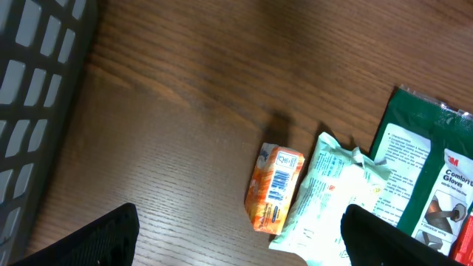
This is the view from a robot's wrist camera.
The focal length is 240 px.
the small orange box at pixel column 279, row 162 lateral offset - Right 3.5 cm
gap fingertips the pale green pouch - 17.4 cm
